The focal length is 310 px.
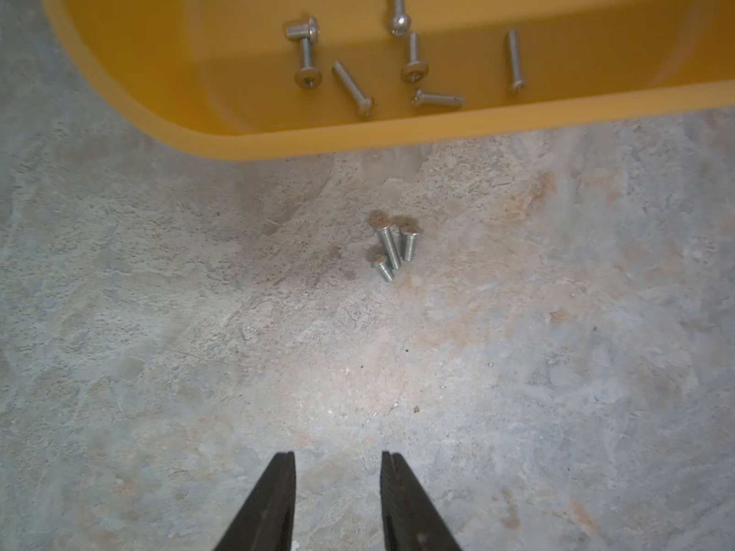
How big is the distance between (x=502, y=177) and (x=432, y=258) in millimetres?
47

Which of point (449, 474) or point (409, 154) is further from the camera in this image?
point (449, 474)

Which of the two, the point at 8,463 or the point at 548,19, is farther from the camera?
the point at 8,463

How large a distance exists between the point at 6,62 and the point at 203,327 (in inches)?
5.55

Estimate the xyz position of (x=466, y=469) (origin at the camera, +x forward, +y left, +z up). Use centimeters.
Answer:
(17.9, -5.6, -10.4)

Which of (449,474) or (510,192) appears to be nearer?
(510,192)

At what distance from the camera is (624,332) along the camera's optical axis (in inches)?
6.64

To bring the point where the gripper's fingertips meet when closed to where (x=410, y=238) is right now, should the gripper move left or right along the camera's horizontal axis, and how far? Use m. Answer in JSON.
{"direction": "right", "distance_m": 0.027}

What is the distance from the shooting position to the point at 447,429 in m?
0.174

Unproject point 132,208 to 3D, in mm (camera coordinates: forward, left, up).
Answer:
(142, 115, 31)

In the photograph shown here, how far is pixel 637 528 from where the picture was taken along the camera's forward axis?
194 millimetres

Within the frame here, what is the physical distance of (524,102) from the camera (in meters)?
0.142

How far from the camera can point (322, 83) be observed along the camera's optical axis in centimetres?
13.6

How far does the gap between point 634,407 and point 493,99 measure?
169 mm

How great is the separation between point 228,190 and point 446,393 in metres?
0.149

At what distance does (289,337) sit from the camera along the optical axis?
6.26 inches

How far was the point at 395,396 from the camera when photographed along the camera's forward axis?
0.168 metres

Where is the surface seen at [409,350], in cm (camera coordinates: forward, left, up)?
(16.4, -2.1, -3.7)

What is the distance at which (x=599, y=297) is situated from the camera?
0.538 feet

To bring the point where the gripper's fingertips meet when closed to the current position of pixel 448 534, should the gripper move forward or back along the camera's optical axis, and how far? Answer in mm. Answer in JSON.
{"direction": "back", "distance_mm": 32}

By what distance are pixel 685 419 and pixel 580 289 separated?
0.096 m

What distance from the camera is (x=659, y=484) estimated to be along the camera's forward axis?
18.8cm

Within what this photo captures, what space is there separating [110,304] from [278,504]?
144 millimetres

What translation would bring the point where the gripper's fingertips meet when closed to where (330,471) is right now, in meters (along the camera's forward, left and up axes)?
(0.082, 0.014, -0.053)

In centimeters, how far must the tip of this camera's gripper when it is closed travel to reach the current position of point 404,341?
7.7
